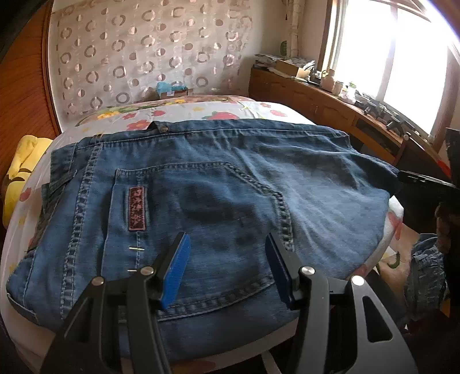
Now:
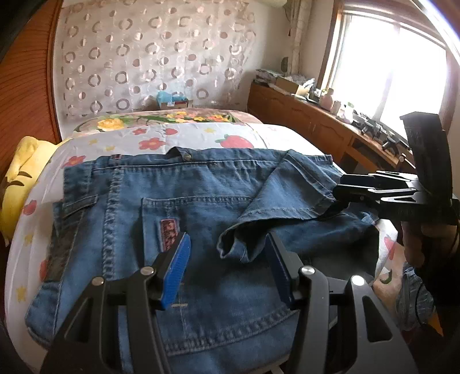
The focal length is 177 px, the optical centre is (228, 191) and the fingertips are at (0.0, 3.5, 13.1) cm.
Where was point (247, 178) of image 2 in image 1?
[228, 147]
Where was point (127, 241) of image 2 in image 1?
[97, 209]
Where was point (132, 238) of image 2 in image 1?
[103, 206]
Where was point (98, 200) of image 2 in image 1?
[76, 174]
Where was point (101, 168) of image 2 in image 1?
[83, 147]
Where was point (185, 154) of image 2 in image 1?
[161, 127]
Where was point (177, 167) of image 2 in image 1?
[154, 139]
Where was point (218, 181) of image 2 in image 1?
[194, 150]
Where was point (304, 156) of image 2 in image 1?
[297, 125]
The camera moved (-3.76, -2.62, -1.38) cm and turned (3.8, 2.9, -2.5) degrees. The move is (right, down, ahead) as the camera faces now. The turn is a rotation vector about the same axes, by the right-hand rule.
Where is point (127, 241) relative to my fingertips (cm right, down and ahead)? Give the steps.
In image 1: (97, 209)
Lens distortion: too large to triangulate
Depth ≈ 13.6 cm
Right of the camera ≈ -9.1 cm
Down from the camera ≈ 4.5 cm
From the fingertips = (right, down, depth) − fingertips = (-9.1, 4.5, 13.6) − (0.0, 3.5, 13.1) = (-9.1, 1.0, 0.5) cm
Between the fingers? no
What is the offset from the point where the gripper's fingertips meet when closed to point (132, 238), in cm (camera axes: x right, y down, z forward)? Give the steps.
In image 1: (103, 206)
Lens distortion: too large to triangulate
Depth ≈ 14.1 cm
Right of the camera ≈ -8.7 cm
Down from the camera ≈ 4.3 cm
From the fingertips = (right, down, depth) − fingertips = (-8.7, 4.3, 14.1) − (0.0, 3.5, 13.1) = (-8.7, 0.8, 1.0) cm
Between the fingers? no
